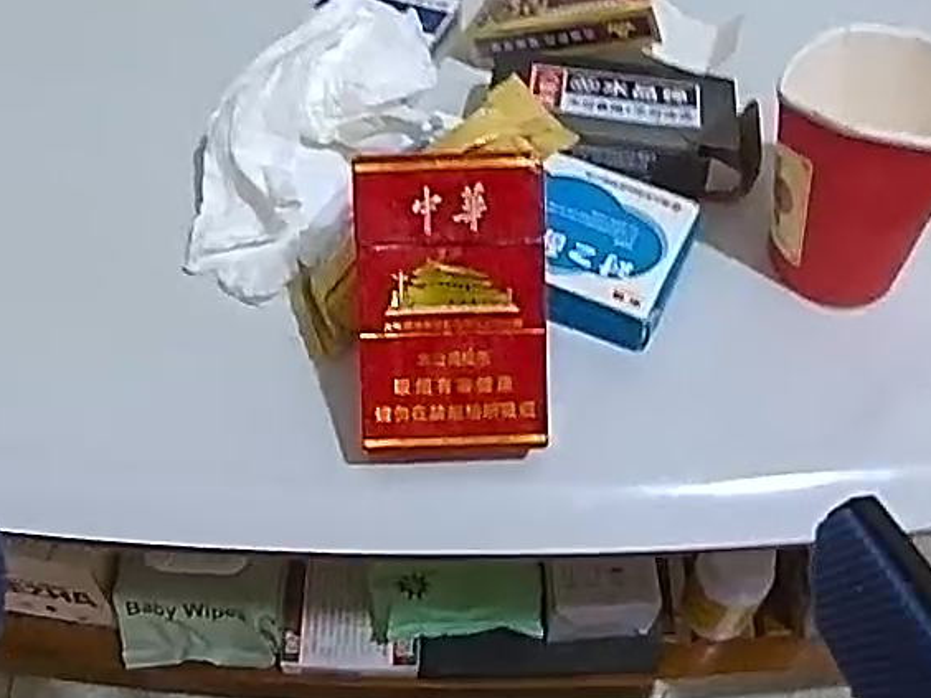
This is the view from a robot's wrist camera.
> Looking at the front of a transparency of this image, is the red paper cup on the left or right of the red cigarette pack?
Right.
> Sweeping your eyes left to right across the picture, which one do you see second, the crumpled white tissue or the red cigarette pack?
The red cigarette pack.
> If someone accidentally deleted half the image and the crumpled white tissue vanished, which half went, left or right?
Left.
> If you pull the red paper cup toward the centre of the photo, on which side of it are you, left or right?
Left.
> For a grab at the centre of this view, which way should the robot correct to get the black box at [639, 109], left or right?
Right.
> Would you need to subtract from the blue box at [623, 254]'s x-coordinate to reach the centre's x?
Yes.
